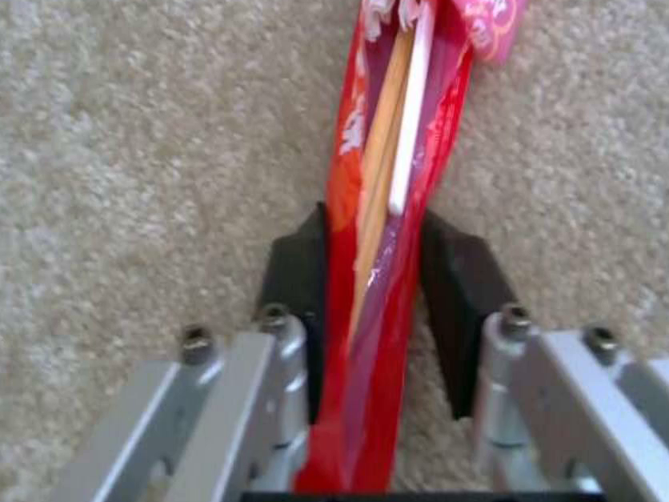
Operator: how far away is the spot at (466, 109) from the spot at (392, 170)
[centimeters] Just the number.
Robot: 4.6
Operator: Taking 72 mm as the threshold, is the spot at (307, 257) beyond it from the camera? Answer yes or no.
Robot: Yes
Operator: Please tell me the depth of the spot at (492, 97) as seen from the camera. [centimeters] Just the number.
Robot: 14.0
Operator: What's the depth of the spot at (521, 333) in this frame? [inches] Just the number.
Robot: 3.1
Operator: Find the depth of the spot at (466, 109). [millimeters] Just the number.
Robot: 141
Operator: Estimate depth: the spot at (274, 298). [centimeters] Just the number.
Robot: 9.1
